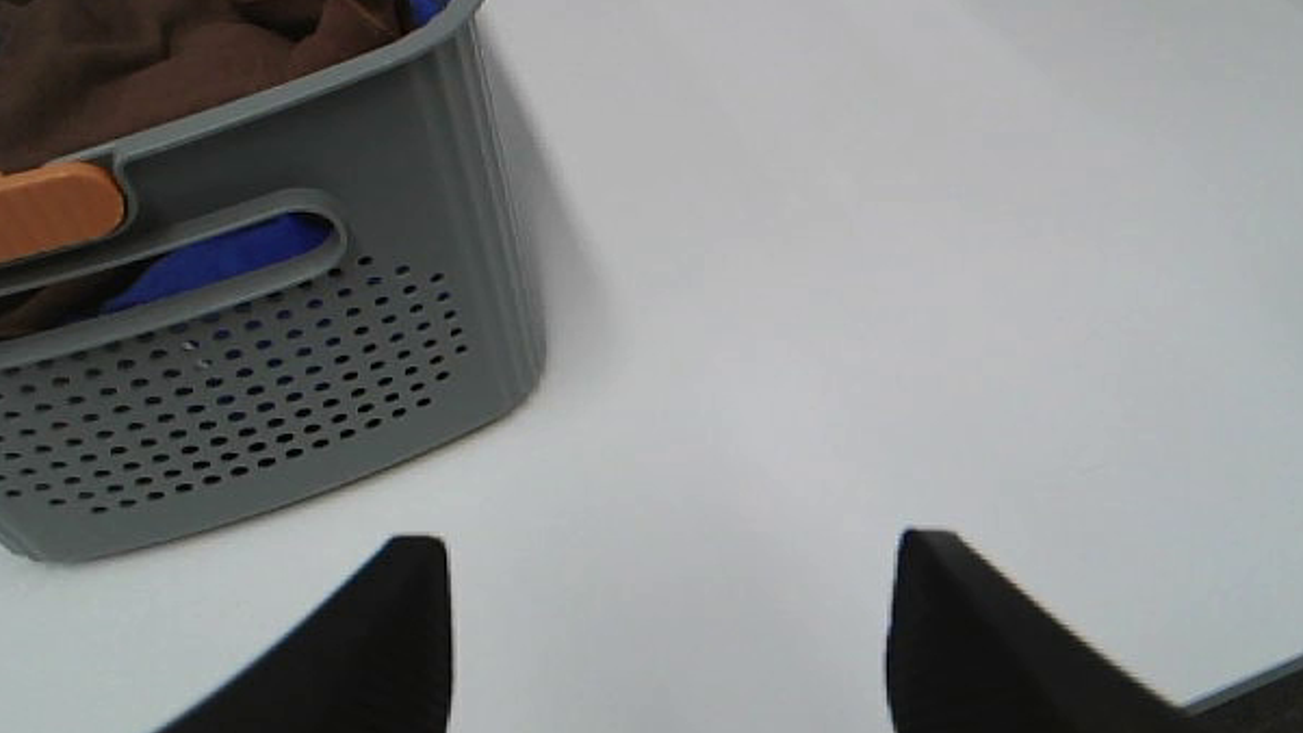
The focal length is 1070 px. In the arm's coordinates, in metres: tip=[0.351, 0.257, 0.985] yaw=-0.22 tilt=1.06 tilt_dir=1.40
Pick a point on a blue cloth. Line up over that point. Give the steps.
Blue cloth: at (233, 254)
Spot straight below the gripper: below the image
Error right in the image ~ -0.146 m
Error up in the image ~ 0.185 m
Image right, in the arm's axes = (cos(yaw), sin(yaw)) = (cos(-0.22), sin(-0.22)) = (0.976, -0.218)
Image up, in the arm's axes = (-sin(yaw), cos(yaw)) = (0.218, 0.976)
Move = error right * image right + error up * image up = -0.146 * (0.976, -0.218) + 0.185 * (0.218, 0.976) = (-0.102, 0.212) m
Goal = tip + move = (0.351, 0.257) + (-0.102, 0.212) = (0.249, 0.469) m
Length of the move = sqrt((-0.102)**2 + 0.212**2) = 0.235 m
Lined up already (within 0.02 m)? 0.235 >= 0.02, so no
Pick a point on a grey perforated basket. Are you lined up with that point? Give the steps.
Grey perforated basket: at (165, 419)
Spot straight below the gripper: below the image
Error right in the image ~ -0.185 m
Error up in the image ~ 0.162 m
Image right, in the arm's axes = (cos(yaw), sin(yaw)) = (cos(-0.22), sin(-0.22)) = (0.976, -0.218)
Image up, in the arm's axes = (-sin(yaw), cos(yaw)) = (0.218, 0.976)
Move = error right * image right + error up * image up = -0.185 * (0.976, -0.218) + 0.162 * (0.218, 0.976) = (-0.145, 0.198) m
Goal = tip + move = (0.351, 0.257) + (-0.145, 0.198) = (0.206, 0.455) m
Length of the move = sqrt((-0.145)**2 + 0.198**2) = 0.245 m
Lined up (within 0.02 m)? 0.245 >= 0.02, so no
